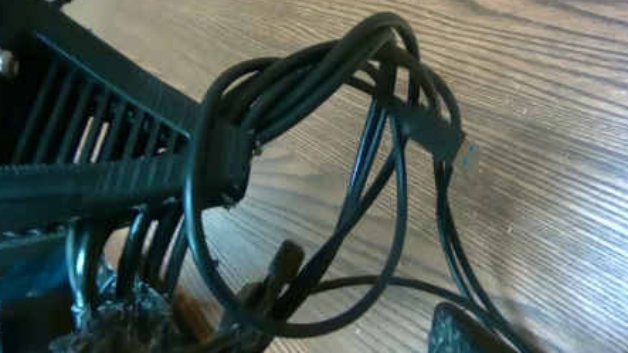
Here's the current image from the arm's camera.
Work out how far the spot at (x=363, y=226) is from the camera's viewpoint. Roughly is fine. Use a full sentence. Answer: Seen from the camera, the spot at (x=363, y=226) lies at a depth of 34 centimetres.
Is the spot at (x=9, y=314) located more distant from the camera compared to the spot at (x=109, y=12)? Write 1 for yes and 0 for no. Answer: 0
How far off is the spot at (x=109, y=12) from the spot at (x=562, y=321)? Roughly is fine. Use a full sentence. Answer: The straight-line distance between the spot at (x=562, y=321) and the spot at (x=109, y=12) is 85 centimetres.
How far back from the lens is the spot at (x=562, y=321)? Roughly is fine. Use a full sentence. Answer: The photo places the spot at (x=562, y=321) at a depth of 24 centimetres.
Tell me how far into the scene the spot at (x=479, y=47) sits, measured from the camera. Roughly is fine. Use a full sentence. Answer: Judging by eye, the spot at (x=479, y=47) is 30 centimetres from the camera.
